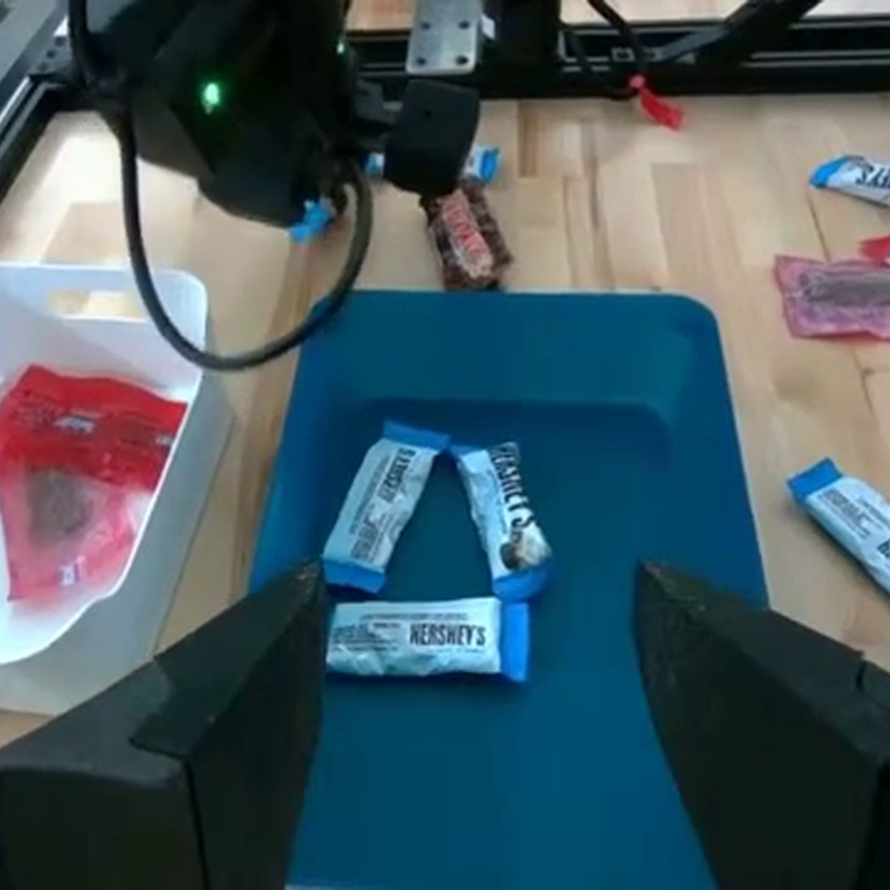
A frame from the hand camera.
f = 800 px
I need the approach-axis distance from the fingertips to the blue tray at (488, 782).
5.9 inches
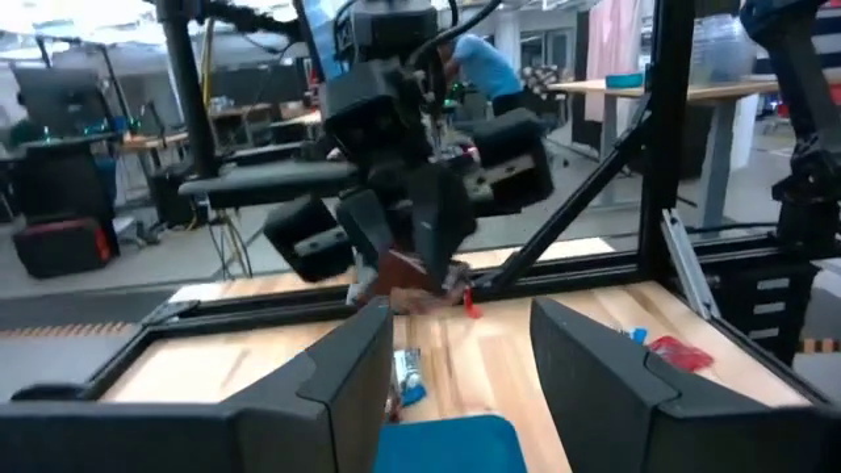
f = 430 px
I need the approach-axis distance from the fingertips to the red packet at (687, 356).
11.1 inches
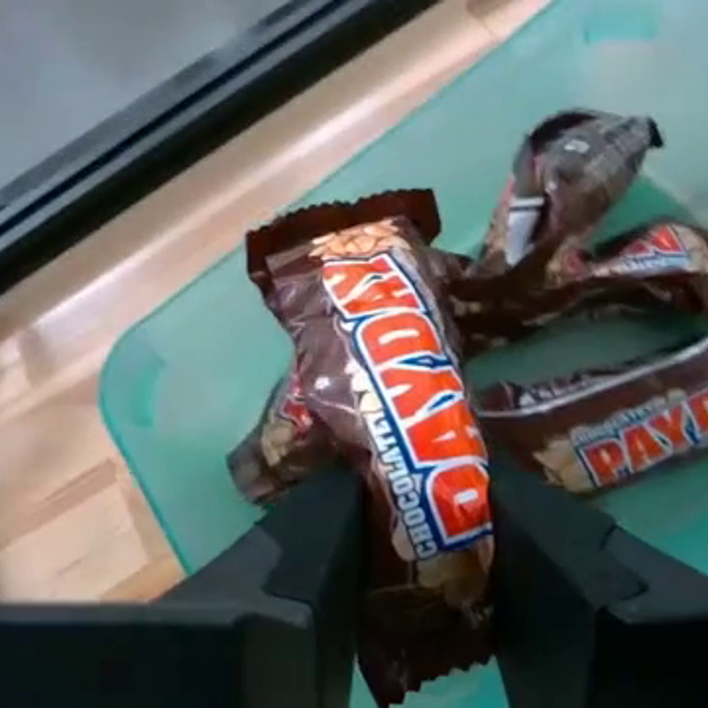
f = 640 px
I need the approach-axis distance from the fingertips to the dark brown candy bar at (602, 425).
1.9 inches
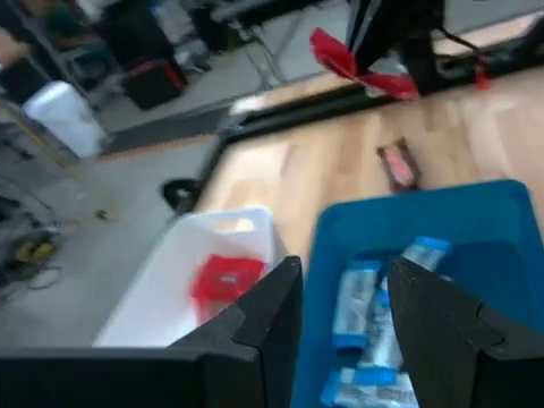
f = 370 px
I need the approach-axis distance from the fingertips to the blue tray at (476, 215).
8.5 inches
